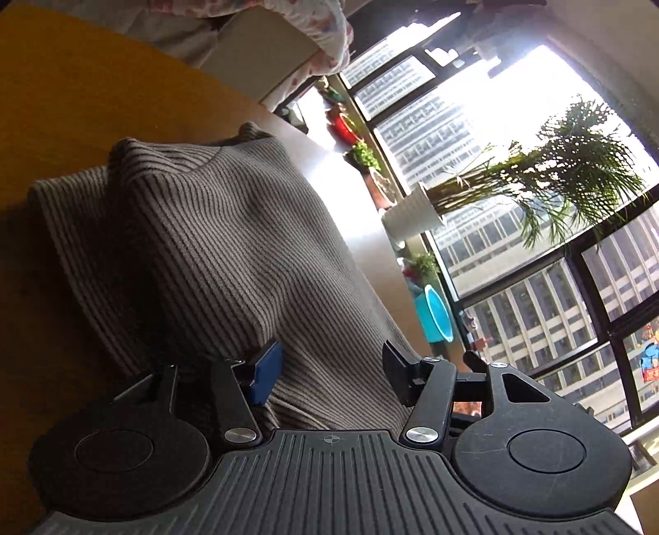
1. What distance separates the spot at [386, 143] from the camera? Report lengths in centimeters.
277.5 cm.
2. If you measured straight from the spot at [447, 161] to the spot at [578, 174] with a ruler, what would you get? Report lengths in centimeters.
115.5 cm.
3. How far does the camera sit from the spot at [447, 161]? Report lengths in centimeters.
235.5 cm.
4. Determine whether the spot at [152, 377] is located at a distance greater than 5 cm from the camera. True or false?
True.
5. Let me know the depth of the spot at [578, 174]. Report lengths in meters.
1.407 m.
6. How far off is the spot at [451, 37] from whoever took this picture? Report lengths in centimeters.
195.6 cm.
